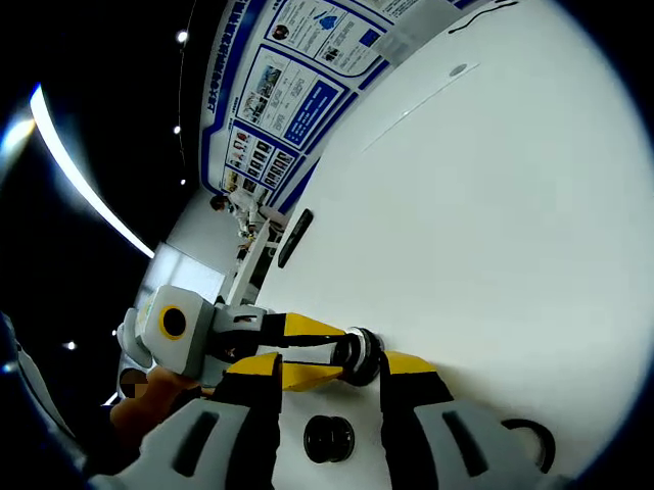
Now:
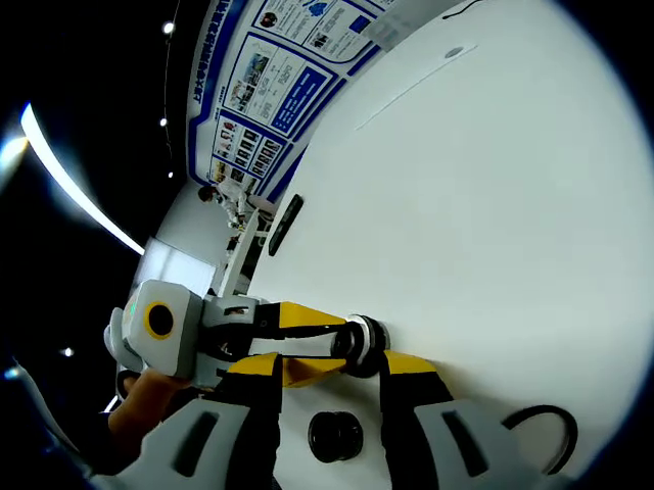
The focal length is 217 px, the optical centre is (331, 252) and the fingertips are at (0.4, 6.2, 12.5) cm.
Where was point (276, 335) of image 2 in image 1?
[281, 343]
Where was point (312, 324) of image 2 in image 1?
[314, 333]
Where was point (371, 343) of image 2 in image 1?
[367, 353]
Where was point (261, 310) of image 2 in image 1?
[268, 319]
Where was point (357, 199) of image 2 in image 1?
[363, 217]
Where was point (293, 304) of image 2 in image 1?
[298, 315]
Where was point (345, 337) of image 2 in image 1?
[344, 347]
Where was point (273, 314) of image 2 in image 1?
[279, 324]
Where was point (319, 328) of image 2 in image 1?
[320, 337]
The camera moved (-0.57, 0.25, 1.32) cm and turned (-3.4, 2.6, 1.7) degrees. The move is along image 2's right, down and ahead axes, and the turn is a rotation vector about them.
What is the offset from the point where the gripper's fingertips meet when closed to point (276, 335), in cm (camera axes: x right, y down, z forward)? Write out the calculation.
Same point in image 1: (281, 343)
Lens distortion: small
Without the rotation = (281, 343) rotated by (3.4, -2.6, -1.7) degrees = (274, 331)
Shift in y = 331 - 335 = -4 px, too small to triangulate
Depth by eye ~ 15.0 cm
Right of the camera ~ -4.1 cm
Down from the camera ~ 6.2 cm
Offset = (right, down, depth) - fingertips = (-4.1, 6.2, 15.0) - (0.4, 6.2, 12.5) = (-4.5, 0.0, 2.5) cm
Is that point where the fingertips would close? no
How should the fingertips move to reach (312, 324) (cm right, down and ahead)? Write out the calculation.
Same point in image 1: (314, 333)
Lens distortion: small
Without the rotation = (314, 333) rotated by (3.4, -2.6, -1.7) degrees = (307, 320)
Shift in x = 307 - 312 = -5 px, too small to triangulate
Depth by eye ~ 13.9 cm
Right of the camera ~ -1.3 cm
Down from the camera ~ 4.8 cm
Offset = (right, down, depth) - fingertips = (-1.3, 4.8, 13.9) - (0.4, 6.2, 12.5) = (-1.7, -1.4, 1.4) cm
Is that point where the fingertips would close? maybe
